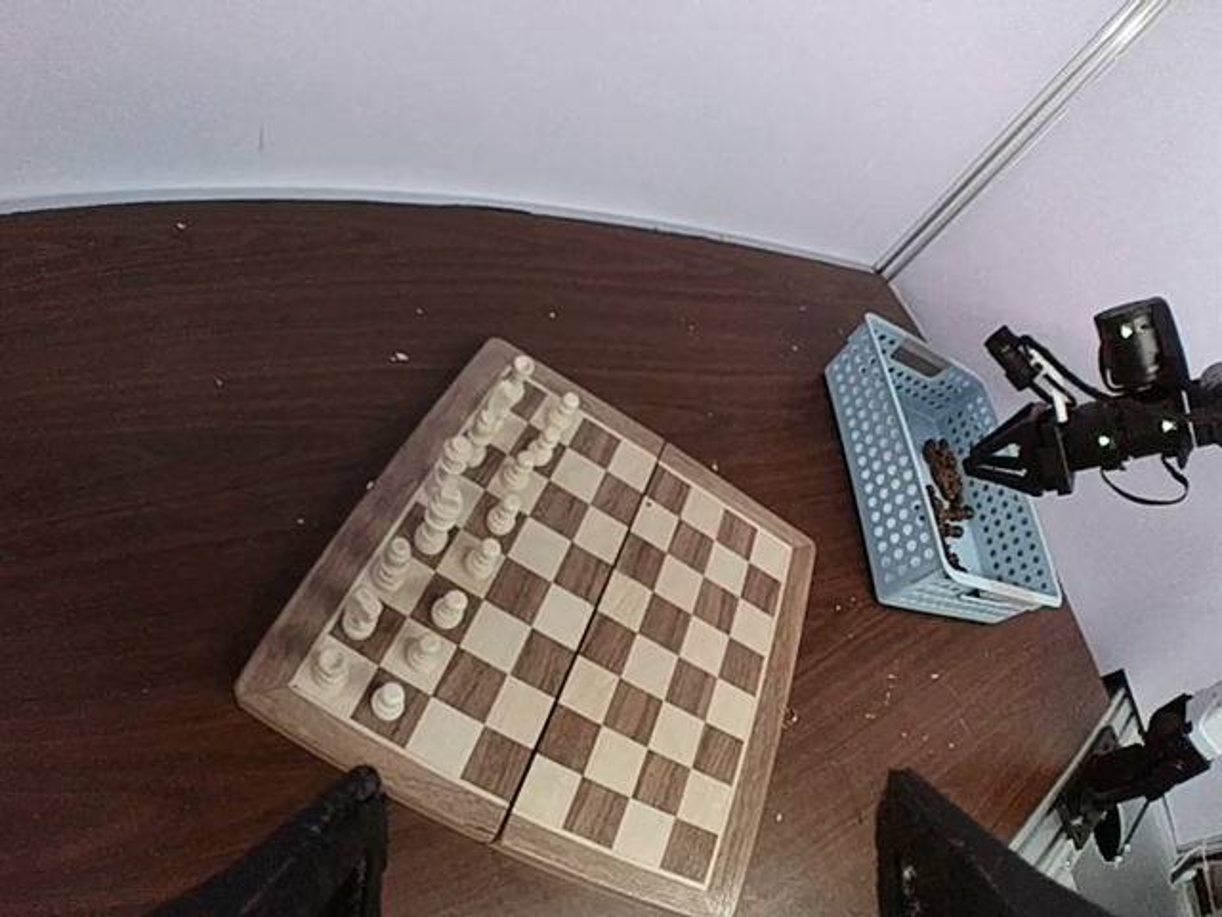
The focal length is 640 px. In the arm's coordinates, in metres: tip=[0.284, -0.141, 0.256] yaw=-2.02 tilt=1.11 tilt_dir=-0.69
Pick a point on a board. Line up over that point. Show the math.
Board: at (592, 725)
Spot straight below the gripper: (415, 844)
Offset right in the picture ≈ 0.083 m
Offset up in the picture ≈ 0.073 m
Picture right, in the arm's axes = (cos(yaw), sin(yaw)) = (cos(-2.02), sin(-2.02)) = (-0.434, -0.901)
Picture up, in the arm's axes = (-sin(yaw), cos(yaw)) = (0.901, -0.434)
Move = offset right * picture right + offset up * picture up = 0.083 * (-0.434, -0.901) + 0.073 * (0.901, -0.434) = (0.030, -0.106) m
Goal = tip + move = (0.284, -0.141) + (0.030, -0.106) = (0.314, -0.247) m
Length of the move = sqrt(0.030^2 + (-0.106)^2) = 0.110 m
Lined up to begin with (within 0.02 m)? 0.110 >= 0.02, so no
